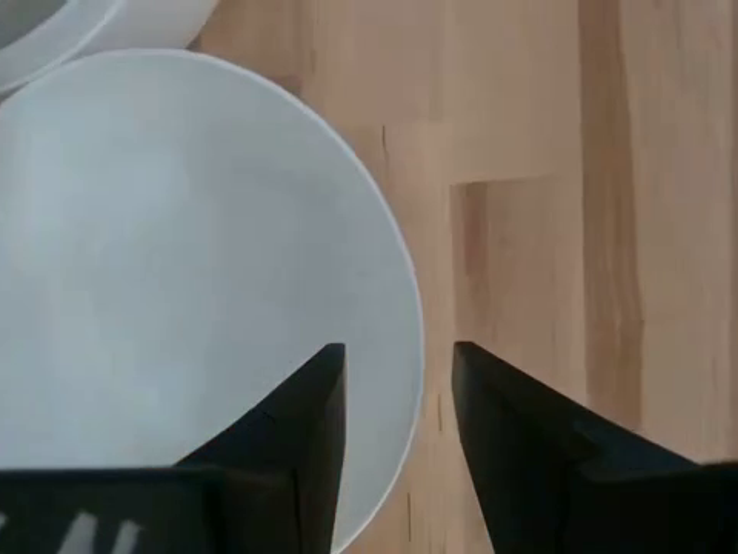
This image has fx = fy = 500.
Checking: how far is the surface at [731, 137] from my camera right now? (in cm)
16.0
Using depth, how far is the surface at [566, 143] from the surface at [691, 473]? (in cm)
14.8
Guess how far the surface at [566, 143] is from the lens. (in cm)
16.9
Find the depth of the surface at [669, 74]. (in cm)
16.2
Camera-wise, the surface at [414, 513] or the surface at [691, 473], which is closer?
surface at [691, 473]
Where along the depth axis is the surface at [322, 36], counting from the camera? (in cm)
18.0
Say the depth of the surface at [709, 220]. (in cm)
16.4
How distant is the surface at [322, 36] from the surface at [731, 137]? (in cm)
14.1
